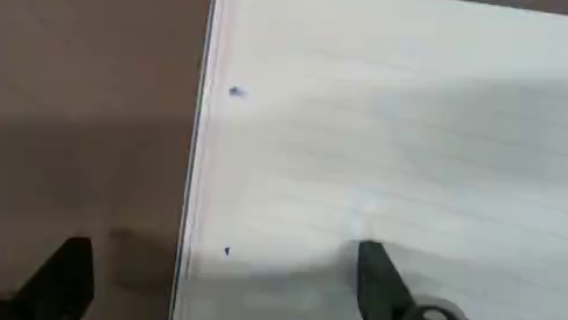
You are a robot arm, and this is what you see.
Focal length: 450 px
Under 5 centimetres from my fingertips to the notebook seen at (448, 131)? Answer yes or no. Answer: no
